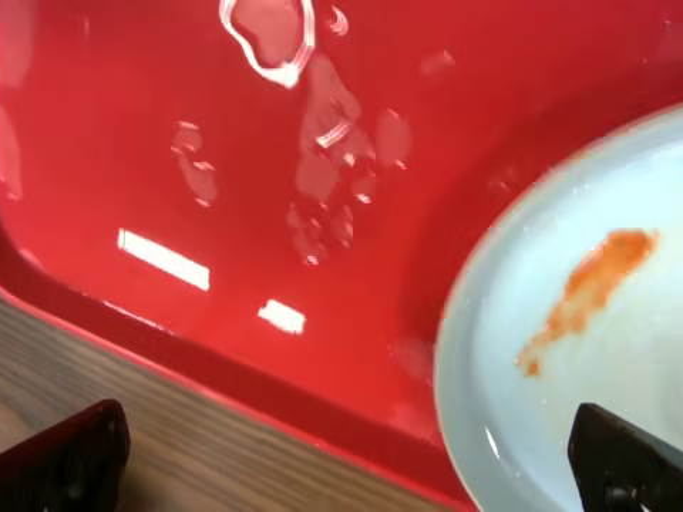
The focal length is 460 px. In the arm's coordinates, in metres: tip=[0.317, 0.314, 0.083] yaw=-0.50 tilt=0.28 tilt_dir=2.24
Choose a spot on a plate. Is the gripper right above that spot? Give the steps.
Plate: pixel (635, 272)
Spot straight below the gripper: (409, 274)
Offset right in the picture ≈ 0.075 m
Offset up in the picture ≈ 0.010 m
Picture right, in the arm's axes = (cos(yaw), sin(yaw)) = (cos(-0.50), sin(-0.50)) = (0.878, -0.479)
Picture up, in the arm's axes = (-sin(yaw), cos(yaw)) = (0.479, 0.878)
Move = offset right × picture right + offset up × picture up = 0.075 × (0.878, -0.479) + 0.010 × (0.479, 0.878) = (0.071, -0.027) m
Target = tip + move = (0.317, 0.314) + (0.071, -0.027) = (0.388, 0.287) m
Distance to move = √(0.071² + (-0.027)²) = 0.076 m
Lined up (within 0.02 m)? 0.076 ≥ 0.02, so no
